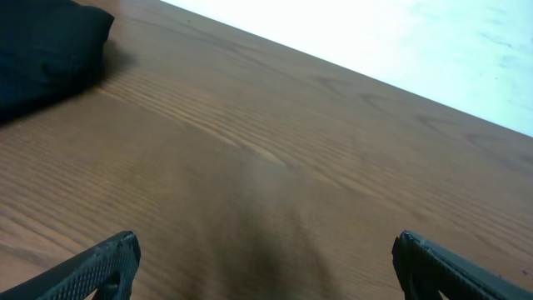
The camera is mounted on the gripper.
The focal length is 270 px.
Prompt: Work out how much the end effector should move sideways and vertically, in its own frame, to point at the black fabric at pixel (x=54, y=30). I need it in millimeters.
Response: In the gripper's own frame, pointing the fingers straight at the black fabric at pixel (x=54, y=30) calls for a shift of 234 millimeters to the left and 61 millimeters up.

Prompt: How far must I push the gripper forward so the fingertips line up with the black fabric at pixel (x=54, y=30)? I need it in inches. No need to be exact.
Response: It's 10 inches.

